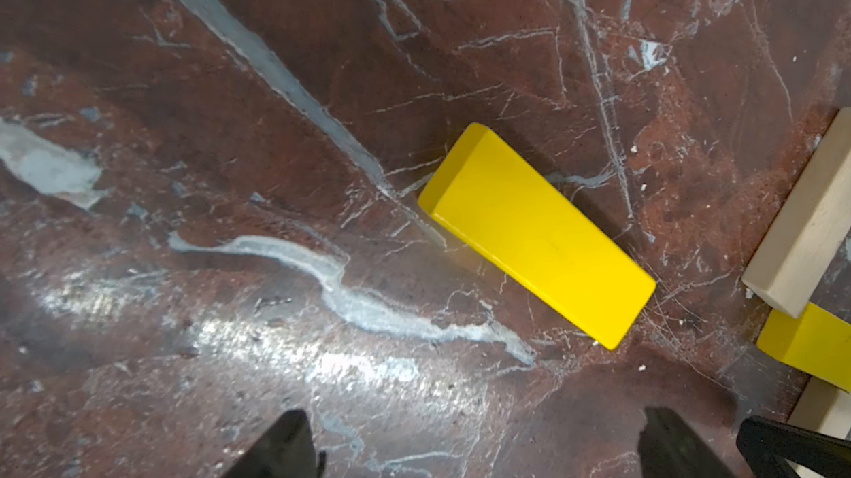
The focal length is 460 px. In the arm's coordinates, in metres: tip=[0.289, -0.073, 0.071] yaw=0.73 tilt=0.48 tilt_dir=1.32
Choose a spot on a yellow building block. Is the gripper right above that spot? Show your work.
Yellow building block: at (488, 194)
Going straight down, the gripper lands at: (405, 300)
Gap right in the picture: about 0.022 m
Gap up in the picture: about 0.035 m
Picture right, in the arm's axes = (cos(yaw), sin(yaw)) = (cos(0.73), sin(0.73)) = (0.745, 0.667)
Picture up, in the arm's axes = (-sin(yaw), cos(yaw)) = (-0.667, 0.745)
Move = gap right * picture right + gap up * picture up = 0.022 * (0.745, 0.667) + 0.035 * (-0.667, 0.745) = (-0.007, 0.041) m
New position = tip + move = (0.289, -0.073) + (-0.007, 0.041) = (0.282, -0.032) m
Length of the move = sqrt((-0.007)^2 + 0.041^2) = 0.042 m
Lined up (within 0.02 m)? 0.042 >= 0.02, so no
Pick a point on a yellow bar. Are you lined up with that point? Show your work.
Yellow bar: at (814, 341)
Going straight down, the gripper lands at: (405, 300)
Gap right in the picture: about 0.193 m
Gap up in the picture: about -0.050 m
Picture right, in the arm's axes = (cos(yaw), sin(yaw)) = (cos(0.73), sin(0.73)) = (0.745, 0.667)
Picture up, in the arm's axes = (-sin(yaw), cos(yaw)) = (-0.667, 0.745)
Move = gap right * picture right + gap up * picture up = 0.193 * (0.745, 0.667) + (-0.050) * (-0.667, 0.745) = (0.177, 0.091) m
New position = tip + move = (0.289, -0.073) + (0.177, 0.091) = (0.466, 0.018) m
Length of the move = sqrt(0.177^2 + 0.091^2) = 0.199 m
Lined up (within 0.02 m)? 0.199 >= 0.02, so no
